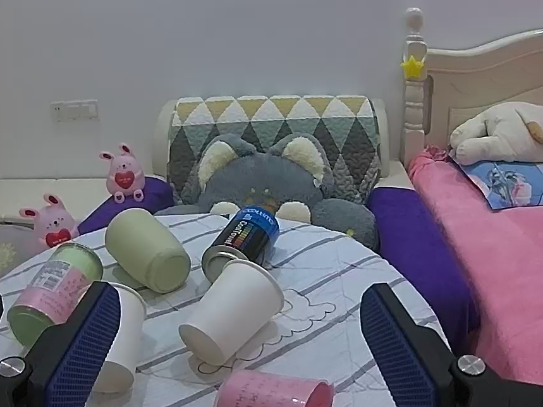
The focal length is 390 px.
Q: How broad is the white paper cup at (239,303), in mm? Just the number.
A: 57
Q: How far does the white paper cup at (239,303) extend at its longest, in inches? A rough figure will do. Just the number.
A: 4
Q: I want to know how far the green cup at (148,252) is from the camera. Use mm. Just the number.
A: 423
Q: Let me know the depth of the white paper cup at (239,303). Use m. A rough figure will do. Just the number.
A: 0.33
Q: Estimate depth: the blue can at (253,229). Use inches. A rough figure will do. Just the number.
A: 18
